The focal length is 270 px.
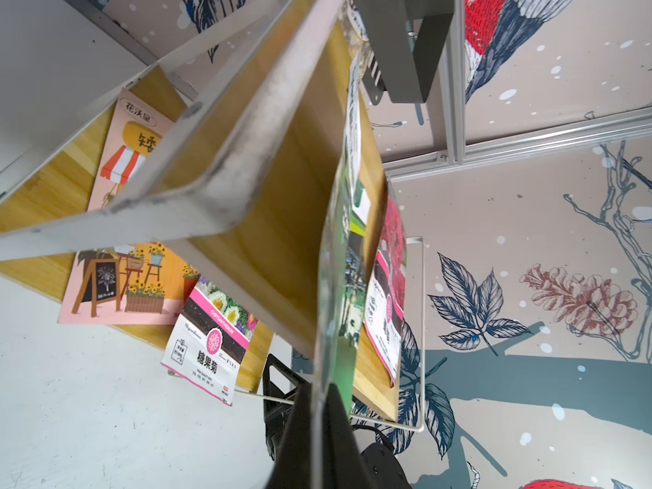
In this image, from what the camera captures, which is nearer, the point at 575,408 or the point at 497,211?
the point at 575,408

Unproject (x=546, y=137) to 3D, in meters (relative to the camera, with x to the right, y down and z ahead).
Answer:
(0.466, -0.212, 0.590)

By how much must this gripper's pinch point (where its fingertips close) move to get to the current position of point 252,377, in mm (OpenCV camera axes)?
(-88, 104, 242)

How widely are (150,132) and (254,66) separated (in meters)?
0.185

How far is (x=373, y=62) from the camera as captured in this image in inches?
11.84

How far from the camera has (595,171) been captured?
56.6 centimetres

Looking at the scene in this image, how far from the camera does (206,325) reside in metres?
0.274

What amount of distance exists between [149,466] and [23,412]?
0.588 ft

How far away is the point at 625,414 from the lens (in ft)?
1.595

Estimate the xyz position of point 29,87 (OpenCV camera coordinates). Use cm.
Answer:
(-32.3, -16.0, 28.5)

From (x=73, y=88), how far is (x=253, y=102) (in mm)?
410

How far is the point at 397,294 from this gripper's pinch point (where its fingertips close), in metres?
0.195

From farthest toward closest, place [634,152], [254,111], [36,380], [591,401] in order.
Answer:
1. [634,152]
2. [591,401]
3. [36,380]
4. [254,111]

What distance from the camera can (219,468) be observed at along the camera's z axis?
48.1cm

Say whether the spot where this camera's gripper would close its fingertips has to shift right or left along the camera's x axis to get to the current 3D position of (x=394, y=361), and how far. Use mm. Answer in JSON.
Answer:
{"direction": "right", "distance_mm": 62}

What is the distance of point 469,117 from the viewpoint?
589mm

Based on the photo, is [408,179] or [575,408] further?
[408,179]

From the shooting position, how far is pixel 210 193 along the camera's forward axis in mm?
54

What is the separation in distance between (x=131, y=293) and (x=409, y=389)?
0.614 m

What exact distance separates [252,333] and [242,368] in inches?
1.51

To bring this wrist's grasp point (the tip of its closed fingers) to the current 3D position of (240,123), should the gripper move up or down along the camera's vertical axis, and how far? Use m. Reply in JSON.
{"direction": "up", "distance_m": 0.075}

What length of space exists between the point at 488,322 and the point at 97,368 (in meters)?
0.680

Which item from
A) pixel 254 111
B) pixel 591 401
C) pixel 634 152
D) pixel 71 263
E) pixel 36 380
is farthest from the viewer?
pixel 634 152

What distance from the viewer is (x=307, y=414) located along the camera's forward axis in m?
0.078

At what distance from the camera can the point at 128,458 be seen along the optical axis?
0.354 m

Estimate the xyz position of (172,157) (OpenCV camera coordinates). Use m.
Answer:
(-0.041, -0.022, 0.072)

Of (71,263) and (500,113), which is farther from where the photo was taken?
(500,113)
